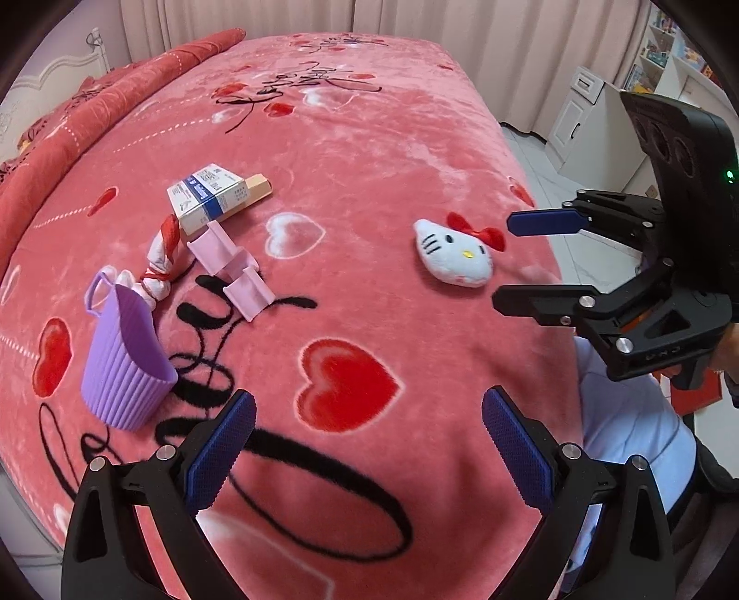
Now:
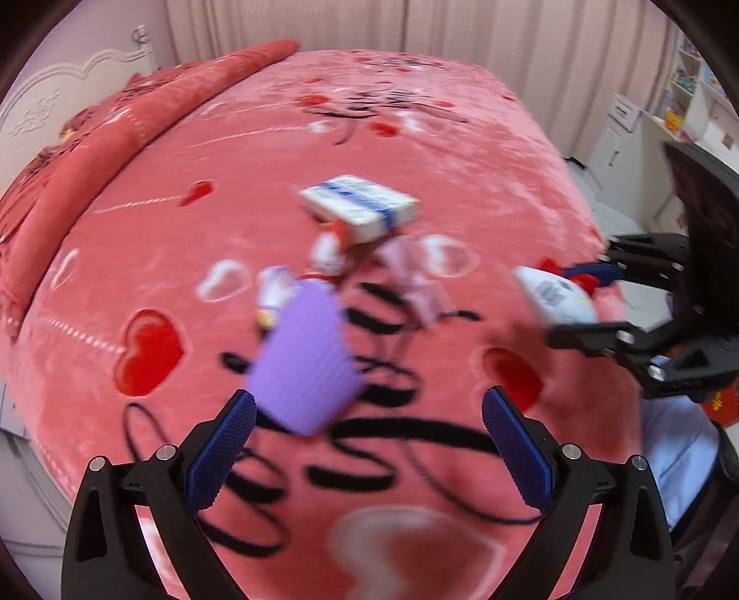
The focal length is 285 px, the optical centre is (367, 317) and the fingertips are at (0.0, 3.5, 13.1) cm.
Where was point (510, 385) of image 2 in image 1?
[346, 383]
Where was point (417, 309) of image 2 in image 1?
[235, 300]
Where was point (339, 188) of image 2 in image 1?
[193, 179]
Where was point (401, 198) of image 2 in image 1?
[234, 179]
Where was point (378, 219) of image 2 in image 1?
[201, 207]
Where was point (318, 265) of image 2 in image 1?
[150, 264]
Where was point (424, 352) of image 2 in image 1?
[243, 347]
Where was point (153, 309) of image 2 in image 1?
[57, 318]
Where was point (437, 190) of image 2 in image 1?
[308, 163]
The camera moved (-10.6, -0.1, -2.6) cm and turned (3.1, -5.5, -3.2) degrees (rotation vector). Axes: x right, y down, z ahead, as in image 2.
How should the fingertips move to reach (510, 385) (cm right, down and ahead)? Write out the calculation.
Match in image 1: (346, 383)
Lens distortion: too large to triangulate
Estimated depth ~ 18.5 cm
Right of the camera ~ 10.5 cm
Down from the camera ~ 4.9 cm
From the fingertips = (right, down, depth) - fingertips = (10.5, 4.9, 18.5) - (0.0, 3.5, 13.1) = (10.5, 1.4, 5.4) cm
Between the fingers? no
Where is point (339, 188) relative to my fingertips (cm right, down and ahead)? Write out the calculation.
Match in image 1: (193, 179)
Lens distortion: too large to triangulate
Estimated depth ~ 25.4 cm
Right of the camera ~ -2.6 cm
Down from the camera ~ -12.6 cm
From the fingertips = (right, down, depth) - fingertips = (-2.6, -12.6, 25.4) - (0.0, 3.5, 13.1) = (-2.6, -16.1, 12.3) cm
Between the fingers? no
